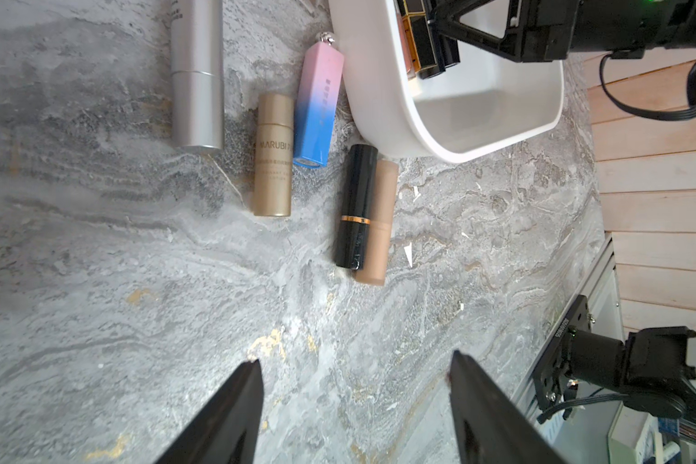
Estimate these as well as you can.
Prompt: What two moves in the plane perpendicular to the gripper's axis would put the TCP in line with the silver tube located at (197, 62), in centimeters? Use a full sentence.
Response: The gripper should go 7.1 cm to the left and 7.6 cm up.

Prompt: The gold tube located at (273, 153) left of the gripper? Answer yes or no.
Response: yes

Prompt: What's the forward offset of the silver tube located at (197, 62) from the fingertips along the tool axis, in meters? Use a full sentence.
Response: The silver tube located at (197, 62) lies ahead of the gripper tips, along the gripper axis, by 0.086 m.

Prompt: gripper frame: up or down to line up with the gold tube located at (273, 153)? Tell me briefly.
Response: Move the gripper up.

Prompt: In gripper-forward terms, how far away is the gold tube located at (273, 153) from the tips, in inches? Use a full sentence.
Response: Moving straight along its axis, the tool tip reaches the level of the gold tube located at (273, 153) after 3.7 in.

